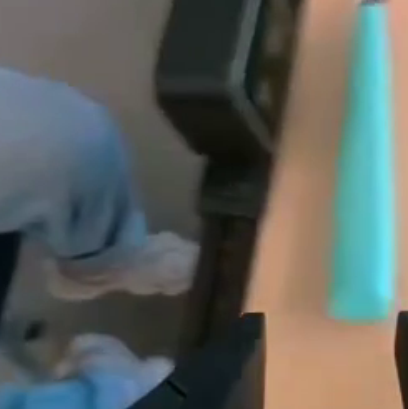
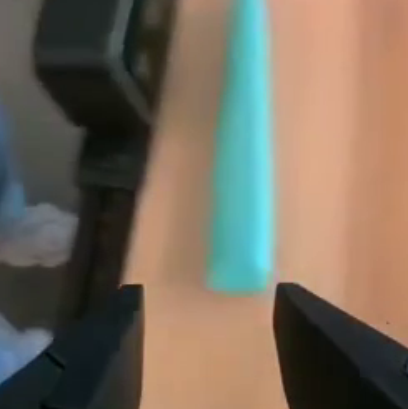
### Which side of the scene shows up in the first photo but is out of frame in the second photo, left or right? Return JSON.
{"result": "left"}

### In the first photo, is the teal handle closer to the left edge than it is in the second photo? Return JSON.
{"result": "no"}

